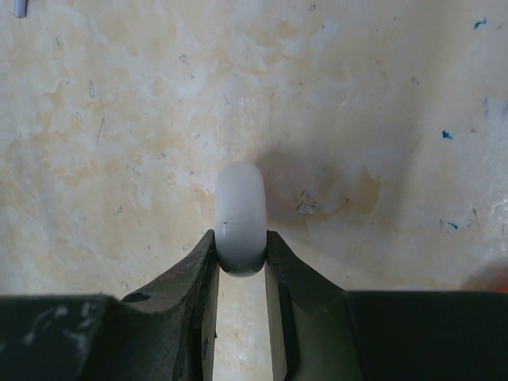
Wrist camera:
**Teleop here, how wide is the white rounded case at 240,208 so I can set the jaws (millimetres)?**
19 mm

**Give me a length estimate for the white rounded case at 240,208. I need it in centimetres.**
4.5 cm

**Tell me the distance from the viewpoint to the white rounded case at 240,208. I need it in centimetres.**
11.3 cm

